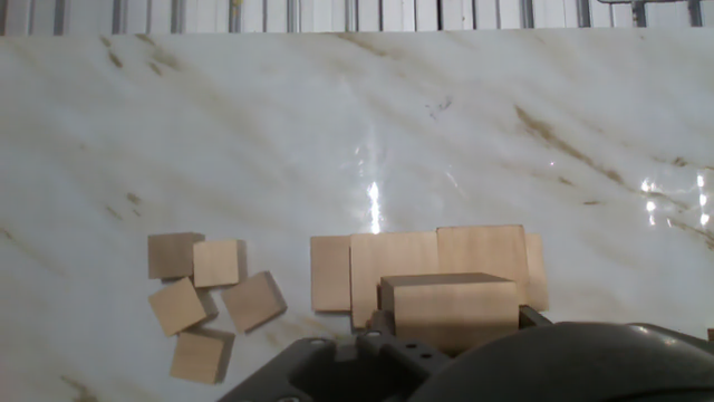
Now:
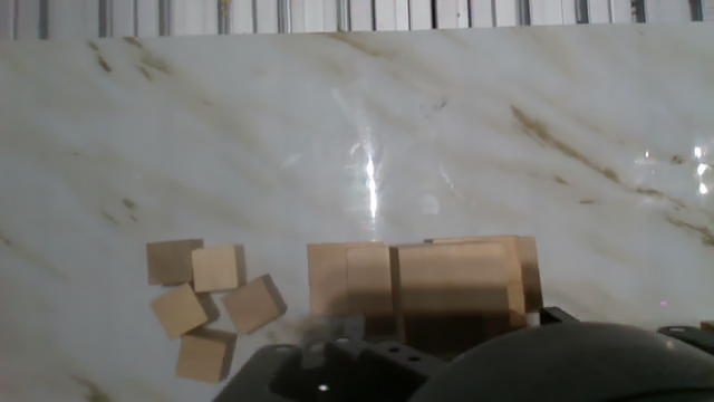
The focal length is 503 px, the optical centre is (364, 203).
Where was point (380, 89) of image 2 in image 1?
[386, 89]
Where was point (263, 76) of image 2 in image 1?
[271, 74]
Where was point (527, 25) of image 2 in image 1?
[530, 28]
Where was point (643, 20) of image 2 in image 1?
[644, 25]
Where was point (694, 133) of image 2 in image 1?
[697, 137]
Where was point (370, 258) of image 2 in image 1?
[375, 250]
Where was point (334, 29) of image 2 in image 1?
[342, 29]
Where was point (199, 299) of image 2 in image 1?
[198, 295]
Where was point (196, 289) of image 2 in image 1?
[196, 284]
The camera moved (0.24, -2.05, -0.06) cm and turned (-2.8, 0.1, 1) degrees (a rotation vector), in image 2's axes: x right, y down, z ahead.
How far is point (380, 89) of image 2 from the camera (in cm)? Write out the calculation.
Same point in image 1: (386, 89)
Lens distortion: small
Corrected for the turn = (386, 89) rotated by (2.8, -0.1, -1) degrees = (383, 62)
Parallax in y = 62 - 89 = -27 px
Pixels from centre = 62 - 203 = -141 px
Depth = (focal length × move down - pixels from centre × move ahead) / parallax = (503 × (-2.05) - (-141) × (-0.06)) / (-27) = (-1031.15 - 8.46) / (-27) = -1039.61 / (-27) = 38.5 cm
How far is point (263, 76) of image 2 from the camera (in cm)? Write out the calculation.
Same point in image 1: (271, 74)
Lens distortion: small
Corrected for the turn = (271, 74) rotated by (2.8, -0.1, -1) degrees = (266, 49)
Parallax in y = 49 - 76 = -27 px
Pixels from centre = 49 - 203 = -154 px
Depth = (focal length × move down - pixels from centre × move ahead) / parallax = (503 × (-2.05) - (-154) × (-0.06)) / (-27) = (-1031.15 - 9.24) / (-27) = -1040.39 / (-27) = 38.5 cm
